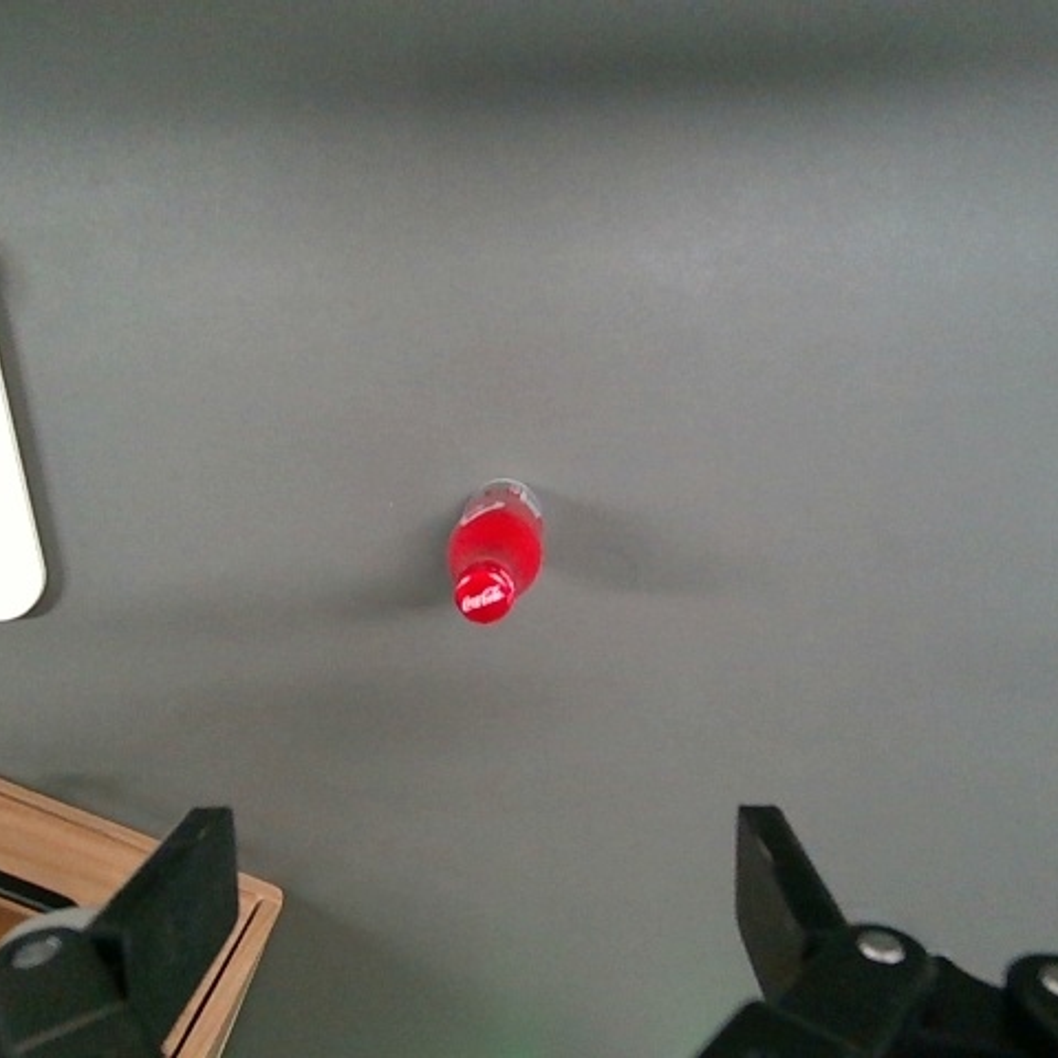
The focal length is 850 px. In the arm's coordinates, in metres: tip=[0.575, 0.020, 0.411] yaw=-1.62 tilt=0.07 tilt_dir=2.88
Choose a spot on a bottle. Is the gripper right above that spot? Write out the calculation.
Bottle: at (499, 538)
Where the gripper would land: (526, 492)
Gap right in the picture ~ -0.013 m
Gap up in the picture ~ -0.010 m
Picture right, in the arm's axes = (cos(yaw), sin(yaw)) = (cos(-1.62), sin(-1.62)) = (-0.049, -0.999)
Picture up, in the arm's axes = (-sin(yaw), cos(yaw)) = (0.999, -0.049)
Move = gap right * picture right + gap up * picture up = -0.013 * (-0.049, -0.999) + (-0.010) * (0.999, -0.049) = (-0.009, 0.013) m
Target = tip + move = (0.575, 0.020) + (-0.009, 0.013) = (0.566, 0.033) m
Distance to move = sqrt((-0.009)**2 + 0.013**2) = 0.016 m
Lined up (within 0.02 m)? 0.016 < 0.02, so yes
